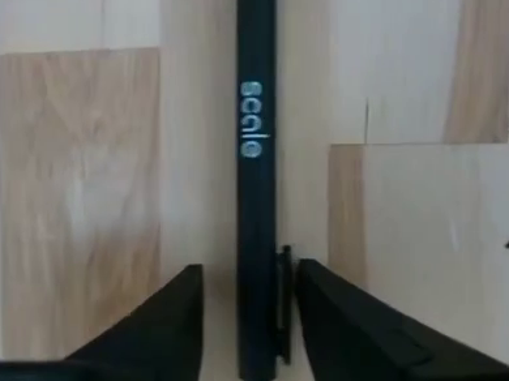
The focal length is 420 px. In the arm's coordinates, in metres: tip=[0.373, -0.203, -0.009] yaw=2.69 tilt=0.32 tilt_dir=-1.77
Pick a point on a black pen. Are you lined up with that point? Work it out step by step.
Black pen: at (257, 168)
Going straight down, the gripper lands at: (255, 283)
Offset right in the picture ≈ 0.000 m
Offset up in the picture ≈ 0.029 m
Picture right, in the arm's axes = (cos(yaw), sin(yaw)) = (cos(2.69), sin(2.69)) = (-0.900, 0.436)
Picture up, in the arm's axes = (-sin(yaw), cos(yaw)) = (-0.436, -0.900)
Move = offset right × picture right + offset up × picture up = 0.000 × (-0.900, 0.436) + 0.029 × (-0.436, -0.900) = (-0.013, -0.026) m
Target = tip + move = (0.373, -0.203) + (-0.013, -0.026) = (0.360, -0.229) m
Length of the move = √((-0.013)² + (-0.026)²) = 0.029 m
Lined up (within 0.02 m)? 0.029 ≥ 0.02, so no
